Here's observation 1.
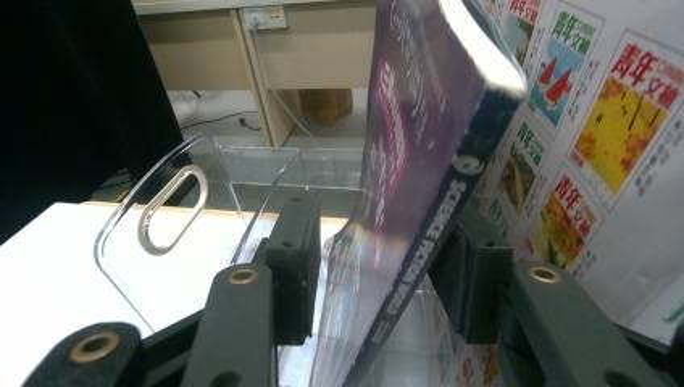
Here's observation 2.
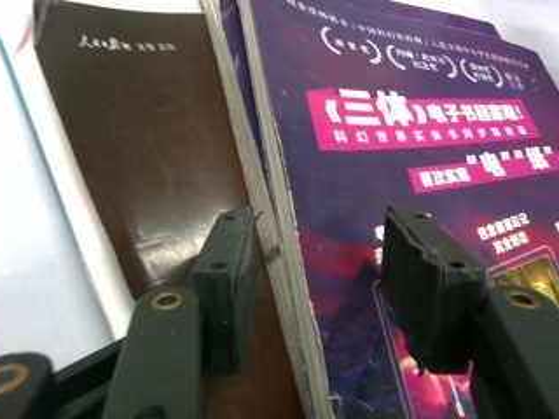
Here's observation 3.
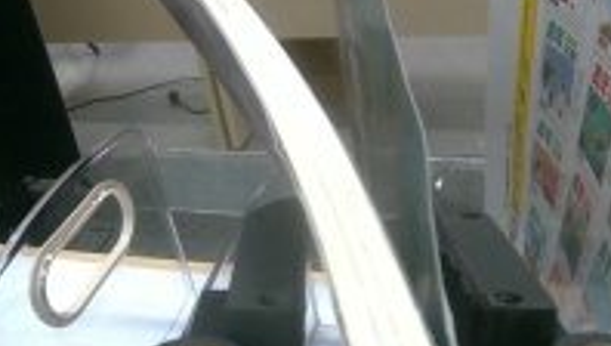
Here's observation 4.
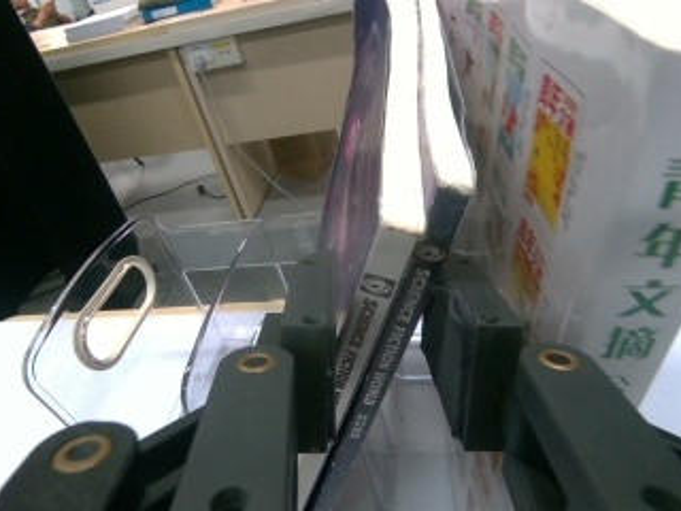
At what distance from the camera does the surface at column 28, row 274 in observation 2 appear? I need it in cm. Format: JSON {"answer_cm": 10}
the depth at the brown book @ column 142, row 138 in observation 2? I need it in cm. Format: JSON {"answer_cm": 12}
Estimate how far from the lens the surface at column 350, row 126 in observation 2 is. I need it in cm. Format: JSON {"answer_cm": 13}
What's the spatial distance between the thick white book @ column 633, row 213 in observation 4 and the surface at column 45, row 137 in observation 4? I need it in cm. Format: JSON {"answer_cm": 148}
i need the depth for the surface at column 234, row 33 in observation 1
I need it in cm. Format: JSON {"answer_cm": 144}
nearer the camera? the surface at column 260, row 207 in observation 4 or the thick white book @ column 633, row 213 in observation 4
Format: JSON {"answer": "thick white book @ column 633, row 213 in observation 4"}
